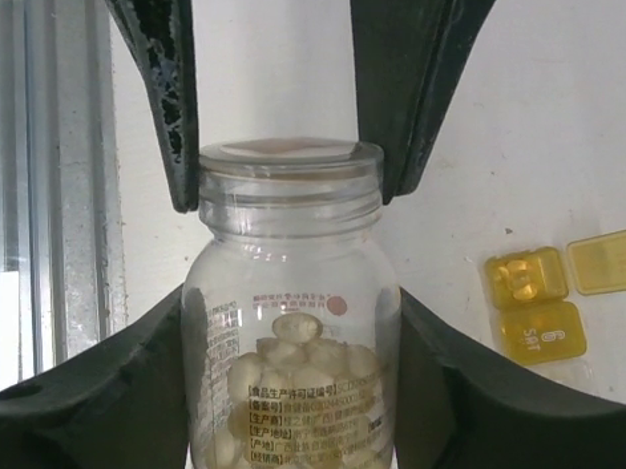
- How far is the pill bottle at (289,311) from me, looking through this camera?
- 9.9 cm
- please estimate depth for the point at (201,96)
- 32.6 cm
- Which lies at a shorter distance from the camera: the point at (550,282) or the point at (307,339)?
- the point at (307,339)
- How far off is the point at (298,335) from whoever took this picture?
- 9.8 cm
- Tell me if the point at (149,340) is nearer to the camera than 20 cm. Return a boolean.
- true
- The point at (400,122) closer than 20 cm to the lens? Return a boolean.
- true
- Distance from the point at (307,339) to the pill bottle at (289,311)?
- 0.6 cm
